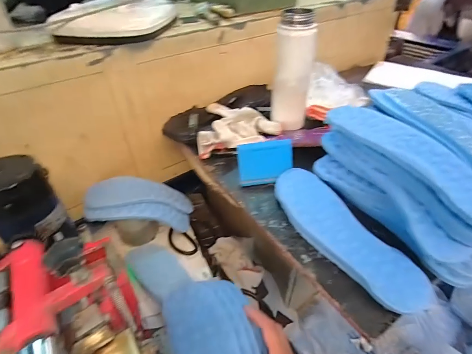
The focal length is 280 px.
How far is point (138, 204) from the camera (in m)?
0.576
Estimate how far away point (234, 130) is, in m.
0.576
